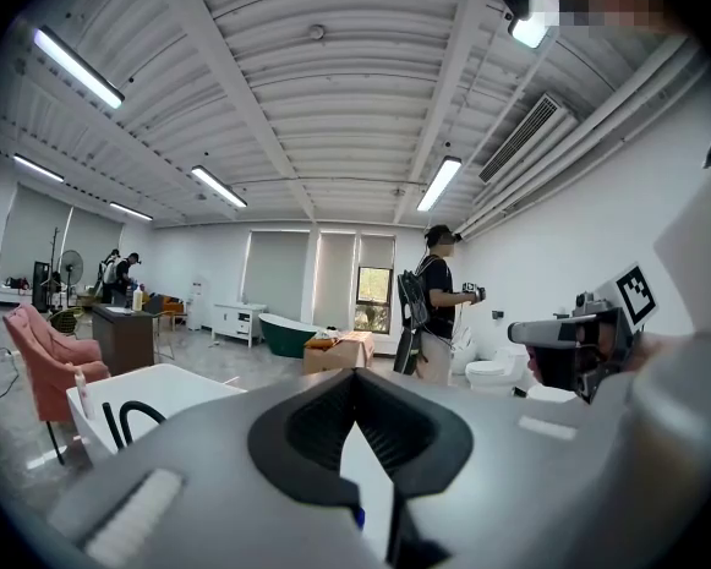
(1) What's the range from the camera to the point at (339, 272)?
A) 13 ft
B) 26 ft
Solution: A
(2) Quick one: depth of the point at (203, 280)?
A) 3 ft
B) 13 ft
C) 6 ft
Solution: B
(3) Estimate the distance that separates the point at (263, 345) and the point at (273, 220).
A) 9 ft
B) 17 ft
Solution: A
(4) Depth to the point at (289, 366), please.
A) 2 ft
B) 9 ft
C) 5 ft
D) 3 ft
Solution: B
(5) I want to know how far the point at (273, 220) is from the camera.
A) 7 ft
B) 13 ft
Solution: B
